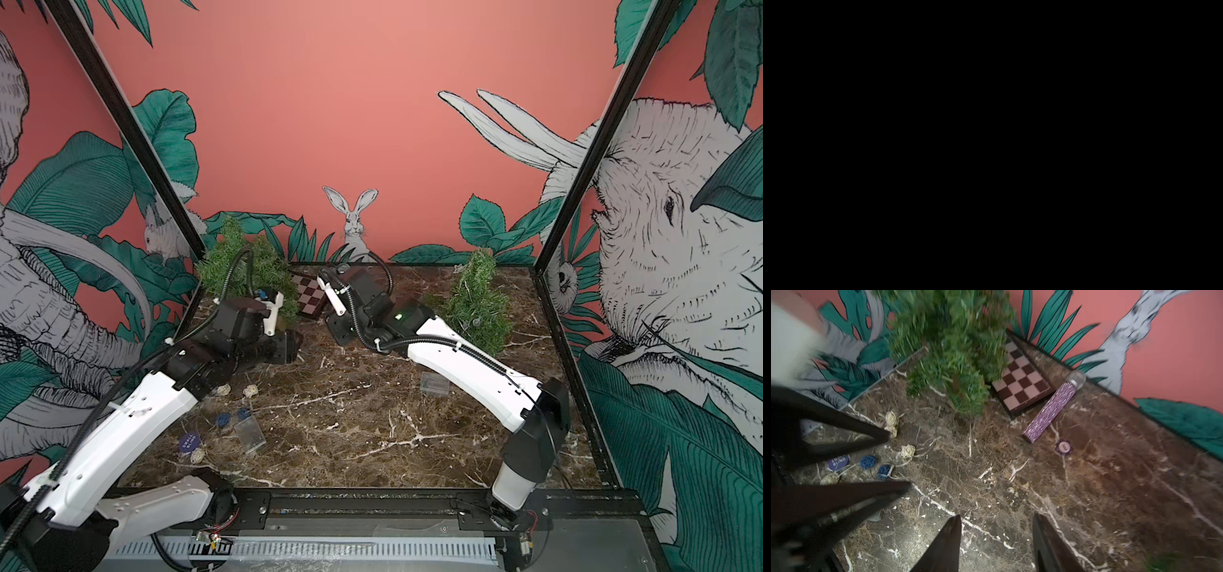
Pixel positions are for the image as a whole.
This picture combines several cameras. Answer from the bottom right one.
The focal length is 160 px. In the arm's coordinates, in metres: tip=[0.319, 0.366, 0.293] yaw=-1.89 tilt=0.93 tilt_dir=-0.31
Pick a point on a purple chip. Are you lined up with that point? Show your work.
Purple chip: pixel (1063, 448)
Spot straight below the gripper: (997, 521)
Gap right in the image ≈ 0.165 m
Gap up in the image ≈ 0.152 m
Image right, in the arm's axes = (cos(yaw), sin(yaw)) = (cos(-1.89), sin(-1.89)) = (-0.314, -0.949)
Image up, in the arm's axes = (-sin(yaw), cos(yaw)) = (0.949, -0.314)
Move = gap right × image right + gap up × image up = 0.165 × (-0.314, -0.949) + 0.152 × (0.949, -0.314) = (0.092, -0.204) m
Goal = tip + move = (0.319, 0.366) + (0.092, -0.204) = (0.411, 0.162) m
Distance to move = √(0.092² + (-0.204)²) = 0.224 m
Lined up (within 0.02 m)? 0.224 ≥ 0.02, so no
